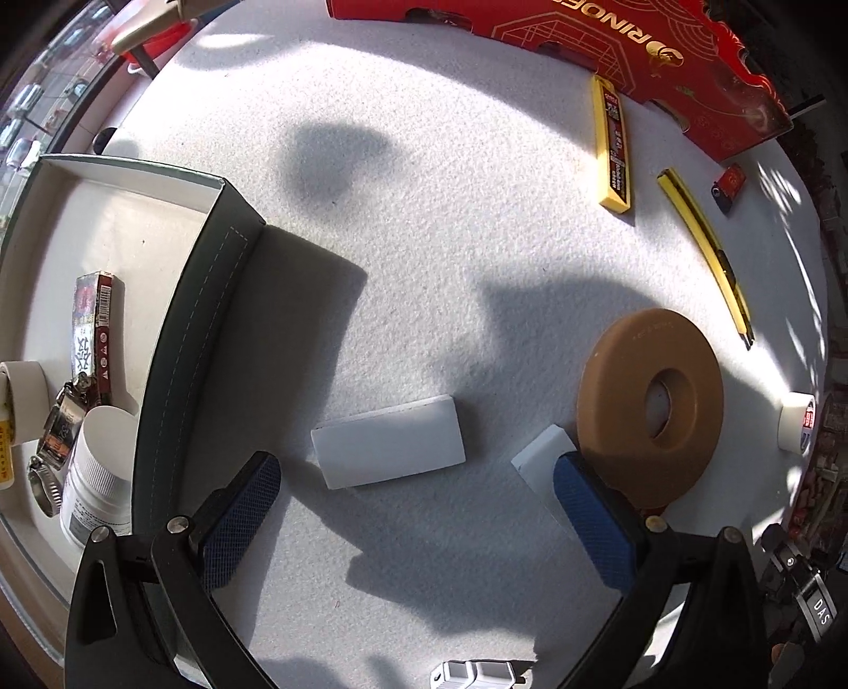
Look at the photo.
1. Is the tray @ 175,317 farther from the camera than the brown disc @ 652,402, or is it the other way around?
The brown disc
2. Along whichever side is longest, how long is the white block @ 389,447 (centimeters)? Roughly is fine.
5cm
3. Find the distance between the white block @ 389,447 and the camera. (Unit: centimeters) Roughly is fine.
10cm
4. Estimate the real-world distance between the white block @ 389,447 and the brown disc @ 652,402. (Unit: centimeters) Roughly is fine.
12cm
